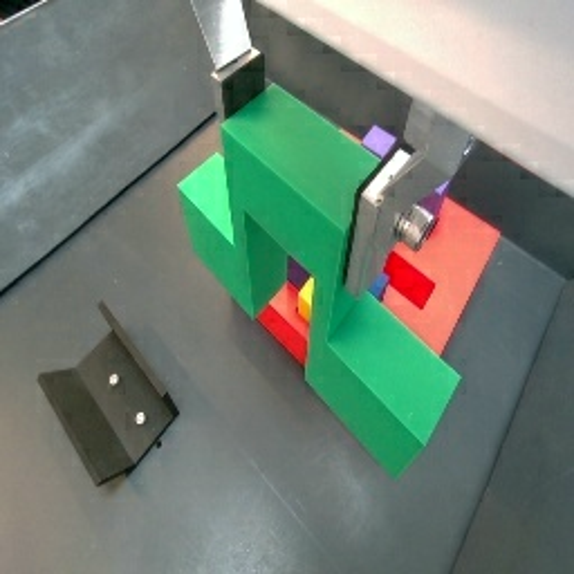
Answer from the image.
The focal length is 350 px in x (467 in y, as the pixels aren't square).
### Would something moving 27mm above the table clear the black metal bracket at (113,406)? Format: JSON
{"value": false}

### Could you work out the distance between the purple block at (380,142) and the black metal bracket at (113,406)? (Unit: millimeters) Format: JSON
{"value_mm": 371}

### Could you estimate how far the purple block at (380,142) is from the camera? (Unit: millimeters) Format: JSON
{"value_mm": 398}

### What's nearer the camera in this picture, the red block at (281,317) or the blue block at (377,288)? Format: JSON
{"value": "blue block"}

